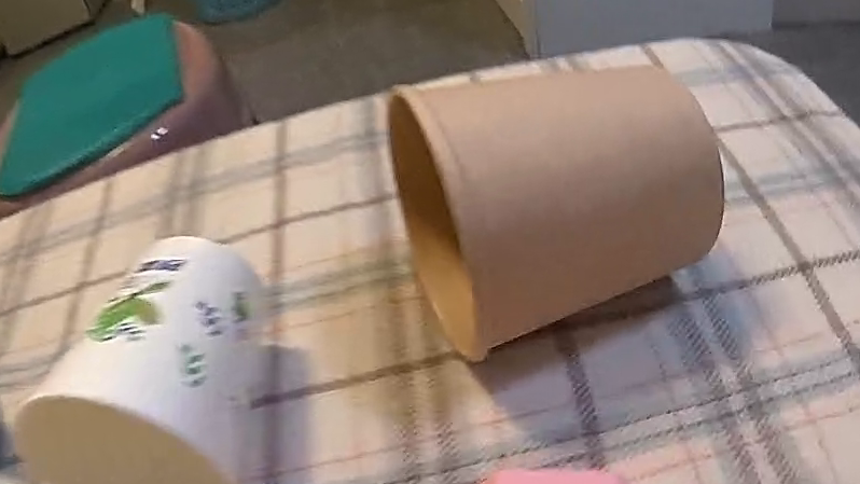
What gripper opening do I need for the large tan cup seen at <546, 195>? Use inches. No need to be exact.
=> 3 in.
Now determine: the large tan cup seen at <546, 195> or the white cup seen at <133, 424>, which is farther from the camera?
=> The large tan cup.
